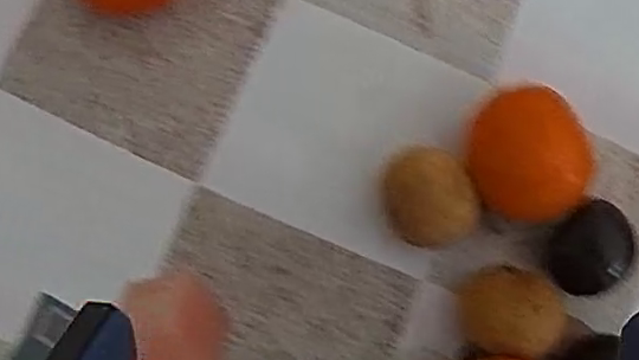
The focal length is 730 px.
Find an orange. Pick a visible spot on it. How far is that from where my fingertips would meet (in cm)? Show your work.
Where the fingertips would meet: pixel (368, 301), depth ≈ 13.1 cm
Orange: pixel (531, 156), depth ≈ 17.7 cm
Ahead = object depth - fingertip depth = 17.7 - 13.1 = 4.6 cm
Right of the fingertips ≈ 4.0 cm
Down from the fingertips ≈ -2.4 cm
Straight-line distance = sqrt(ahead^2 + right^2 + down^2) = sqrt(4.6^2 + 4.0^2 + (-2.4)^2) = 6.6 cm
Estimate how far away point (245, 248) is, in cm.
18.7
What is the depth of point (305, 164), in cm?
19.6
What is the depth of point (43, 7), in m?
0.193
